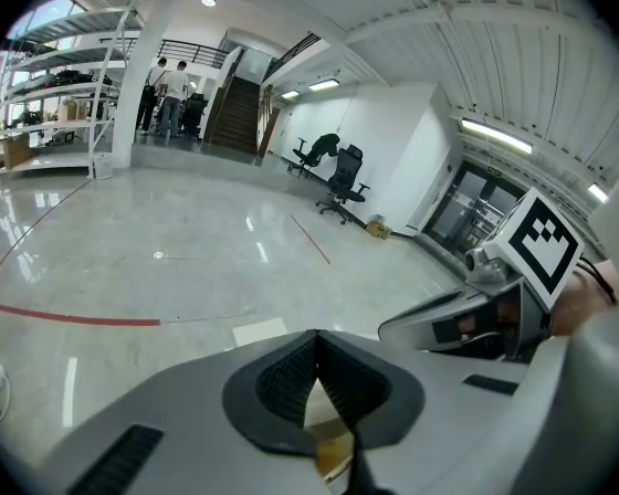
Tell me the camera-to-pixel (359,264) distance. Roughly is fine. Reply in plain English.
The camera sees pixel (359,264) at a depth of 1.6 metres.

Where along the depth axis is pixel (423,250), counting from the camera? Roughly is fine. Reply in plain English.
Relative to the camera, pixel (423,250) sits at a depth of 3.6 metres.

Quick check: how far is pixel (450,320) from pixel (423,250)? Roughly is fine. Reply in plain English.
The distance from pixel (450,320) to pixel (423,250) is 4.5 metres.

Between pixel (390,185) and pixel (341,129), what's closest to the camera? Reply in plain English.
Of pixel (390,185) and pixel (341,129), the camera is closer to pixel (390,185).

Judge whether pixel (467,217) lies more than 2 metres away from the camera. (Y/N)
Y

